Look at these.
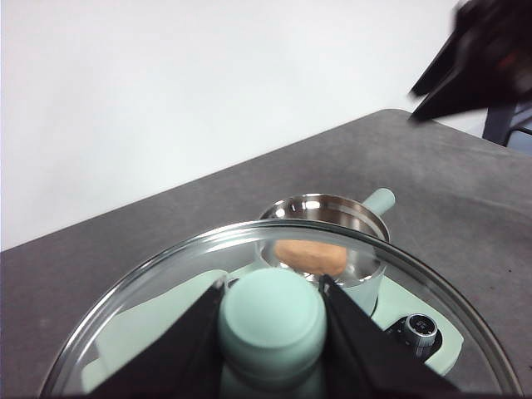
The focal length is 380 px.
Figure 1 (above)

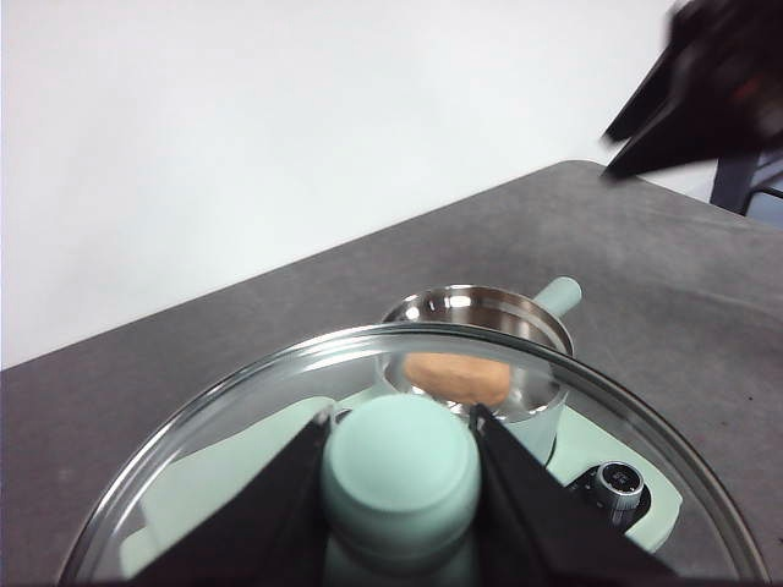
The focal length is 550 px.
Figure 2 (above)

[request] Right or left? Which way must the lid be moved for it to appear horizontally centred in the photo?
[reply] right
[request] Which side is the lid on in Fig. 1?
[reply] left
